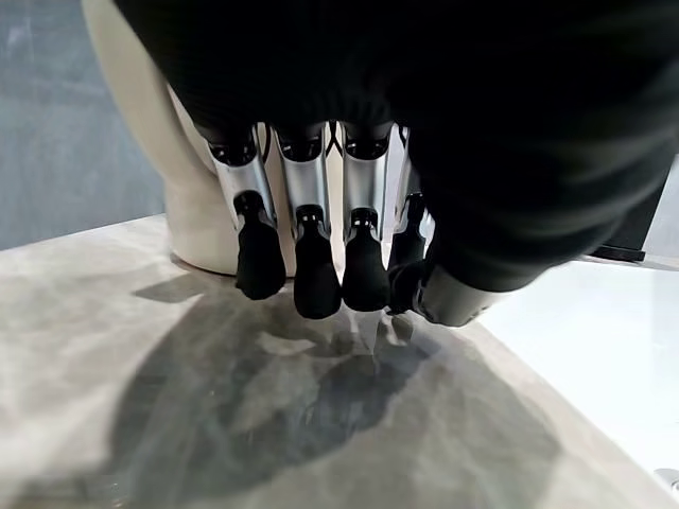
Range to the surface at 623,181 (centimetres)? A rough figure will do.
5 cm, roughly.
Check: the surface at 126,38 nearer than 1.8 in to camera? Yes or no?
no
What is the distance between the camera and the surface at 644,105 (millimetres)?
The depth is 41 mm.
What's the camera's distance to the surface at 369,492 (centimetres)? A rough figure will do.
About 8 cm from the camera.
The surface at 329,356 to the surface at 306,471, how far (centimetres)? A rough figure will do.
About 4 cm.
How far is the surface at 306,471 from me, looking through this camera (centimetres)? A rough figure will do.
The camera is 8 cm from the surface at 306,471.
